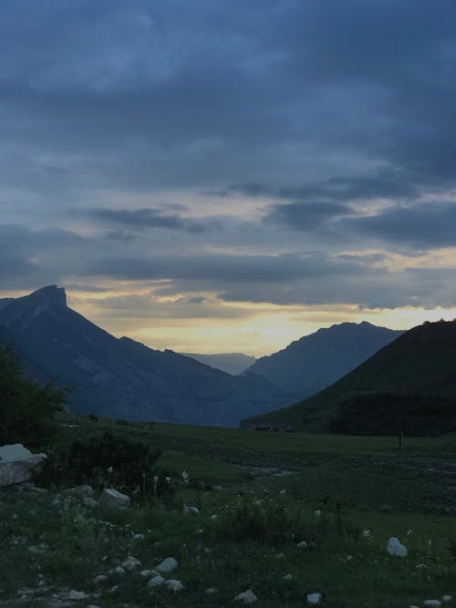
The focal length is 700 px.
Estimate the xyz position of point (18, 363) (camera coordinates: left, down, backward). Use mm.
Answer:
(9278, 2628, -31250)

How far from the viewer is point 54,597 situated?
10.2 m

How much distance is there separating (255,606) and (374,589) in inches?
78.7

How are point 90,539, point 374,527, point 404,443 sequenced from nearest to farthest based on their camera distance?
1. point 90,539
2. point 374,527
3. point 404,443

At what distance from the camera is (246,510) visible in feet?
44.3

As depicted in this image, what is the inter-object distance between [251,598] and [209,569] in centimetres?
151

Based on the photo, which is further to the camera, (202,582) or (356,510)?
(356,510)

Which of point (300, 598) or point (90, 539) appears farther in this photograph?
point (90, 539)

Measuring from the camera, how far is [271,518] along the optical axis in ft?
44.2

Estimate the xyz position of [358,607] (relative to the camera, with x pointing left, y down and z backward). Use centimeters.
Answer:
(-177, 412, -955)

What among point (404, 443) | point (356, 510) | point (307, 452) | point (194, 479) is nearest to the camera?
point (356, 510)

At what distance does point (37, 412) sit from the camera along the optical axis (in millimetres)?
28391

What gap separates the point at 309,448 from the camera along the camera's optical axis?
201 ft

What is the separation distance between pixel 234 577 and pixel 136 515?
16.8 ft

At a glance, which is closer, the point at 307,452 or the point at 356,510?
the point at 356,510

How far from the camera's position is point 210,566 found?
11.4m

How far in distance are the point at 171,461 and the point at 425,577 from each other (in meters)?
27.3

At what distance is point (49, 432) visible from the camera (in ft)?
94.2

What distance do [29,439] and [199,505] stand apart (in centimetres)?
1165

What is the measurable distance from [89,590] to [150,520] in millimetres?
4493

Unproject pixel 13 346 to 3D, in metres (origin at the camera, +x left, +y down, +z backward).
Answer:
(10.06, 2.01, -33.03)

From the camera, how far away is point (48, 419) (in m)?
29.4

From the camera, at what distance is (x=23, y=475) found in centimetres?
2097
